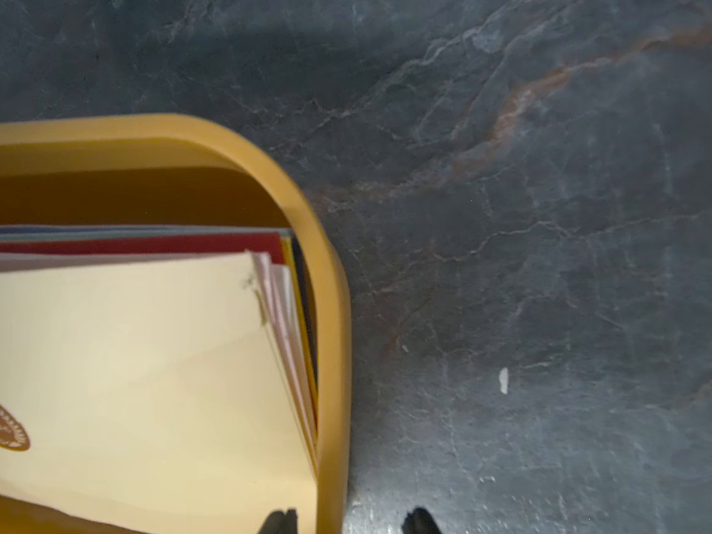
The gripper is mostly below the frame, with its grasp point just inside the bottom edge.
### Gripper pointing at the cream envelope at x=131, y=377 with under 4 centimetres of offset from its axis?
no

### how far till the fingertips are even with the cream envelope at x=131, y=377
It's 1.1 inches.

